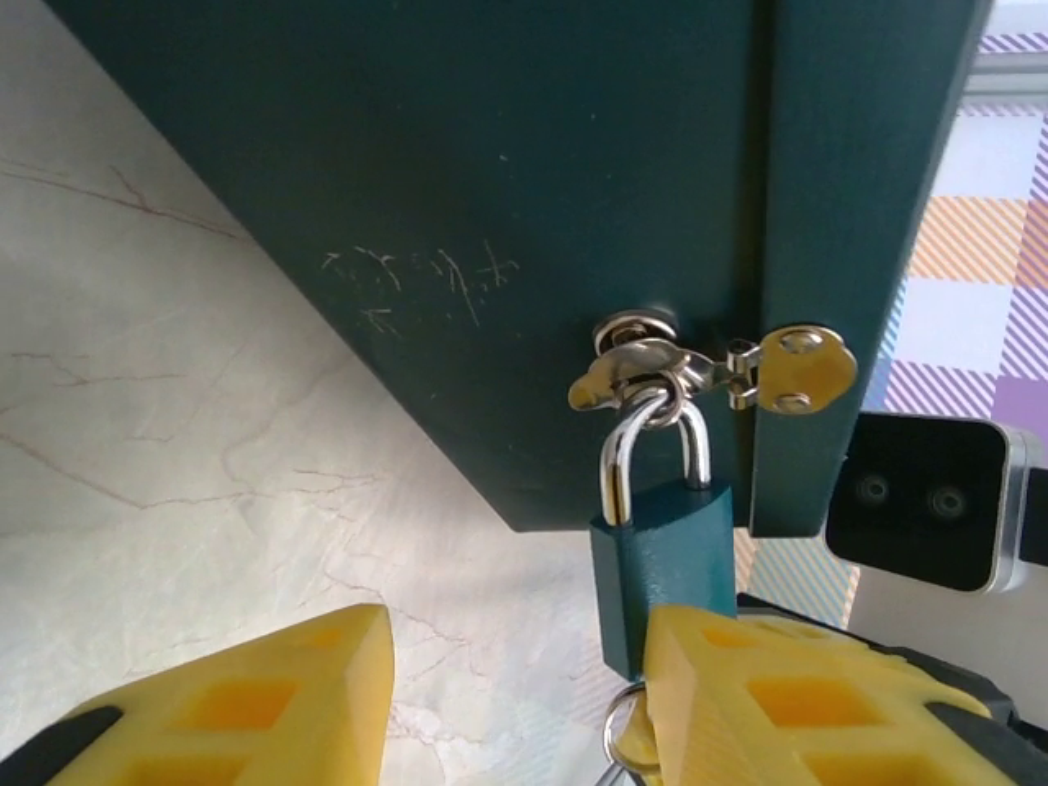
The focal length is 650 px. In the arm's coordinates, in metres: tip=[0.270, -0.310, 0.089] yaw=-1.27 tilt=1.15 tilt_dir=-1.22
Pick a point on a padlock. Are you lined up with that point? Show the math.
Padlock: pixel (664, 565)
Where the gripper would land if lowered straight down: (178, 525)
Gap right in the image ≈ 0.015 m
Gap up in the image ≈ 0.007 m, after correcting for the viewing angle (in raw pixels, the point is below the landing spot)
Image right, in the arm's axes = (cos(yaw), sin(yaw)) = (cos(-1.27), sin(-1.27)) = (0.296, -0.955)
Image up, in the arm's axes = (-sin(yaw), cos(yaw)) = (0.955, 0.296)
Move = gap right * image right + gap up * image up = 0.015 * (0.296, -0.955) + 0.007 * (0.955, 0.296) = (0.011, -0.012) m
Target = tip + move = (0.270, -0.310) + (0.011, -0.012) = (0.281, -0.322) m
Length of the move = sqrt(0.011^2 + (-0.012)^2) = 0.016 m
Lined up (within 0.02 m)? 0.016 < 0.02, so yes
